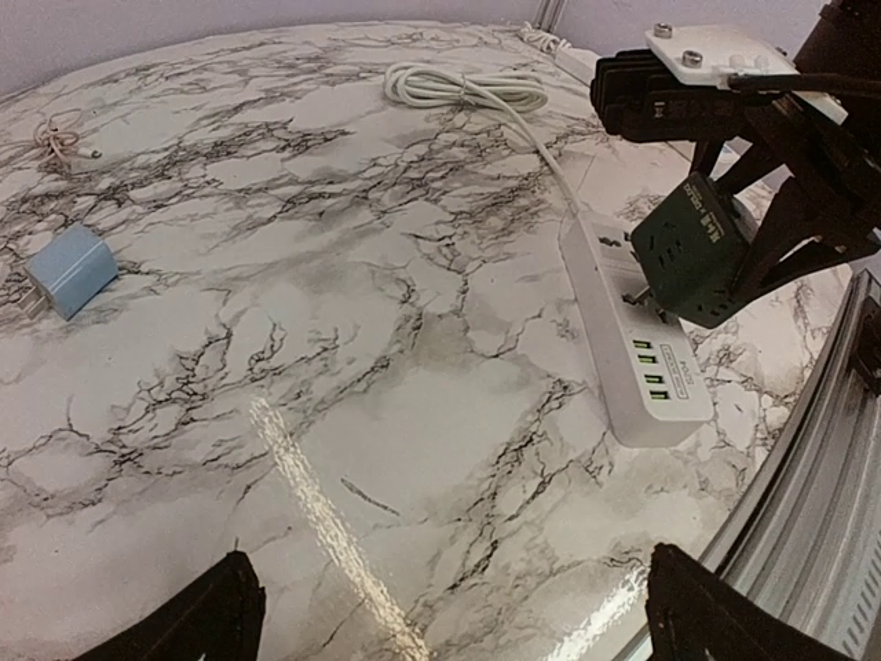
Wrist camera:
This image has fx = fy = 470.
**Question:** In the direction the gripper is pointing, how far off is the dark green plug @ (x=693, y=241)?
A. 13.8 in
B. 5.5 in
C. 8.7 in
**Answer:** B

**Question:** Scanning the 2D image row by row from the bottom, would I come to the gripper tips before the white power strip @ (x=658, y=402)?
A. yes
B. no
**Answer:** A

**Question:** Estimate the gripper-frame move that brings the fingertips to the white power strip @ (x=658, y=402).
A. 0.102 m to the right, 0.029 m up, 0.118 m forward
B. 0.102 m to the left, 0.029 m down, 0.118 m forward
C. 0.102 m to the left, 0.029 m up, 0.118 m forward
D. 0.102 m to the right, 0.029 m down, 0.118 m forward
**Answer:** D

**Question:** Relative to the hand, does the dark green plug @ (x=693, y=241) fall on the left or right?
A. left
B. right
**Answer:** B

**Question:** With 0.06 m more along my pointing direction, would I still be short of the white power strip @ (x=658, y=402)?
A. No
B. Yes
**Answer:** B

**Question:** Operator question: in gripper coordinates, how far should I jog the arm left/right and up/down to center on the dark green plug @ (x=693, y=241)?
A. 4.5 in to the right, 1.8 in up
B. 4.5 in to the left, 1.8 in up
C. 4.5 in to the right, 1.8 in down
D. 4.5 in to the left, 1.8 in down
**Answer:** A

